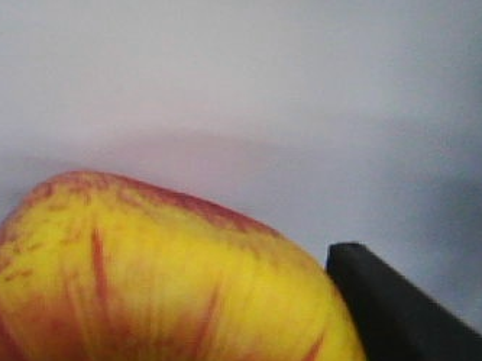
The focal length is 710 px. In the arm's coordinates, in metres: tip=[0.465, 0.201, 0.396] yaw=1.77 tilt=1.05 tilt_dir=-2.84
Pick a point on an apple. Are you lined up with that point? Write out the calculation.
Apple: pixel (133, 332)
Going straight down, the gripper lands at: (143, 294)
Error right in the image ~ 0.003 m
Error up in the image ~ -0.018 m
Image right, in the arm's axes = (cos(yaw), sin(yaw)) = (cos(1.77), sin(1.77)) = (-0.198, 0.980)
Image up, in the arm's axes = (-sin(yaw), cos(yaw)) = (-0.980, -0.198)
Move = error right * image right + error up * image up = 0.003 * (-0.198, 0.980) + (-0.018) * (-0.980, -0.198) = (0.017, 0.007) m
Goal = tip + move = (0.465, 0.201) + (0.017, 0.007) = (0.482, 0.208) m
Length of the move = sqrt(0.017**2 + 0.007**2) = 0.018 m
Lined up (within 0.02 m)? 0.018 < 0.02, so yes
